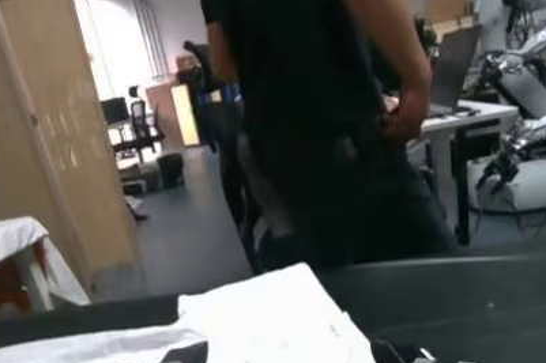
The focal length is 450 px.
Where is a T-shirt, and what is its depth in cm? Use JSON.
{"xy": [298, 48], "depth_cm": 89.7}
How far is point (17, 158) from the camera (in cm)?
207.5
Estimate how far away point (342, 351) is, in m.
0.39
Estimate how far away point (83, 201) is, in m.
2.46
